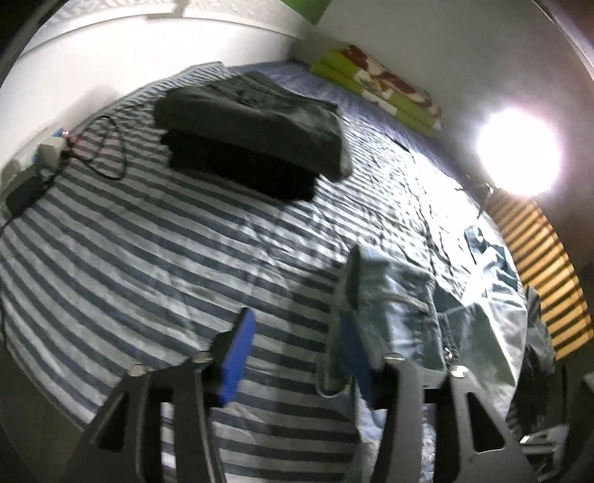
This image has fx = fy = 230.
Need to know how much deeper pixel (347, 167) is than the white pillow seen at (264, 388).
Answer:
White pillow not visible.
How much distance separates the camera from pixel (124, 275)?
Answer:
Approx. 16.8 centimetres.
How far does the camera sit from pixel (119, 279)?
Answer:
Approx. 16.3 centimetres.
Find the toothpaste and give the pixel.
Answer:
Not found.
